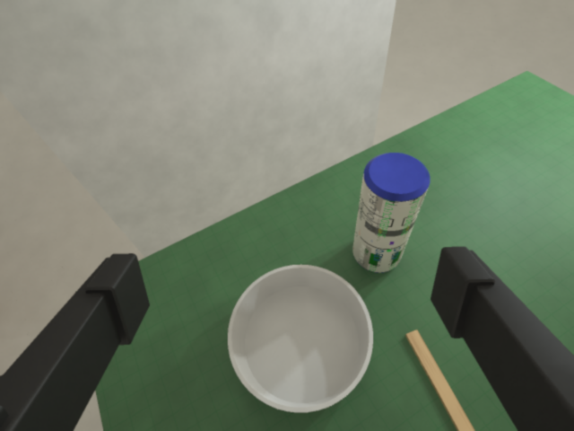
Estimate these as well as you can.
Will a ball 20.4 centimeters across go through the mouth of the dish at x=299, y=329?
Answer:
No.
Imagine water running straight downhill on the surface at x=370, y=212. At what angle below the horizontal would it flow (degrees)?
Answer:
90°.
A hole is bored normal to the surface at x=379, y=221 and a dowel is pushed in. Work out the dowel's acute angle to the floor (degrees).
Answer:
0°.
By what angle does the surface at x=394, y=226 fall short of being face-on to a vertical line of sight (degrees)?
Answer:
90°.
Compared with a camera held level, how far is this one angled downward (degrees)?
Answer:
54°.
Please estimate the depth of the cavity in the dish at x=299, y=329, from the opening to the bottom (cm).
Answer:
3.1 centimeters.
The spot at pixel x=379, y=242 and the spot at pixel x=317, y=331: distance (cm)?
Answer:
10.7 centimeters.
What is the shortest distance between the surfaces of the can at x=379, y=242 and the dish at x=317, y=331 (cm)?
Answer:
3.6 centimeters.
